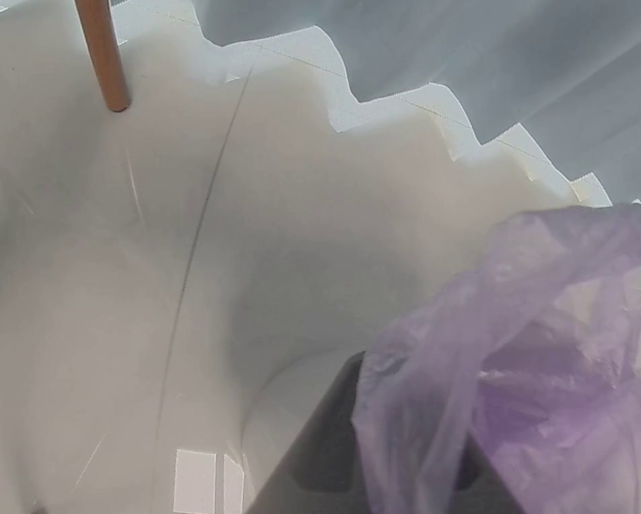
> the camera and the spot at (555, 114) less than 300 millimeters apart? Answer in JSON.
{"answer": false}
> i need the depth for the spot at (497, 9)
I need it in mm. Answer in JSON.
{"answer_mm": 315}
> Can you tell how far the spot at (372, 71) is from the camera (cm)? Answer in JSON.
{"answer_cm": 36.9}
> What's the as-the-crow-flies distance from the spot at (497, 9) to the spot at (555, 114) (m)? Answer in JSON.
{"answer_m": 0.241}
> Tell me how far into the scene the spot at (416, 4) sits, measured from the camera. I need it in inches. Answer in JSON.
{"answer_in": 10.7}
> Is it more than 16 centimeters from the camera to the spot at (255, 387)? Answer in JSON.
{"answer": true}
